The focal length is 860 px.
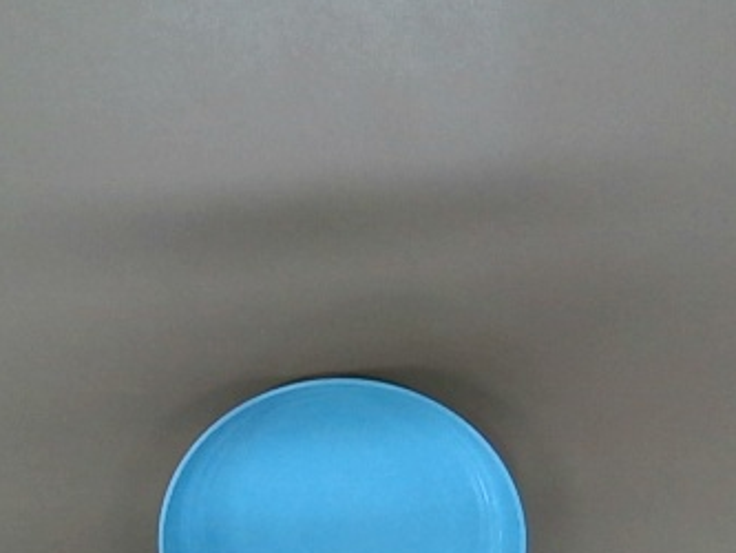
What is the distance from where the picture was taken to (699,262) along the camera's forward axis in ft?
1.475

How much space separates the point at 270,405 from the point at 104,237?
12.3cm

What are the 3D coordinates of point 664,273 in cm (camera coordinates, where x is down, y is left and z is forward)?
(-0.1, -15.5, 45.1)

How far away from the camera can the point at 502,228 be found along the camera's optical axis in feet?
1.458

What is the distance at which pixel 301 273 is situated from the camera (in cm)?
44.8

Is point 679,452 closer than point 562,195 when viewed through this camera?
No

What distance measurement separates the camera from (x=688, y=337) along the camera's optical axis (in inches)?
18.05

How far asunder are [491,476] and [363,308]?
0.114m

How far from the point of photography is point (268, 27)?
0.421m

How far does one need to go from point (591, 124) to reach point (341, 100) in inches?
4.94

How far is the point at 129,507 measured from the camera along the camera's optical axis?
1.559 feet

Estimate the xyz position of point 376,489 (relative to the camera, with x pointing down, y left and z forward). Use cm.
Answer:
(11.8, -0.5, 46.8)

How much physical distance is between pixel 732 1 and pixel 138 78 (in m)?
0.293

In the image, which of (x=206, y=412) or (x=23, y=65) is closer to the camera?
(x=23, y=65)

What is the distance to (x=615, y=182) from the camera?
440mm

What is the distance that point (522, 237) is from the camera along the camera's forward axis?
17.54 inches

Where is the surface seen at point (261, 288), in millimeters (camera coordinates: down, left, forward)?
(7, 56, 449)

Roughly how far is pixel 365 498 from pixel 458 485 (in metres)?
0.052

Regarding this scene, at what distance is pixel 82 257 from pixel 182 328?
0.207 ft

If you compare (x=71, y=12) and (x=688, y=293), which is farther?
(x=688, y=293)

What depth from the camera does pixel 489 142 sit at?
43.5cm
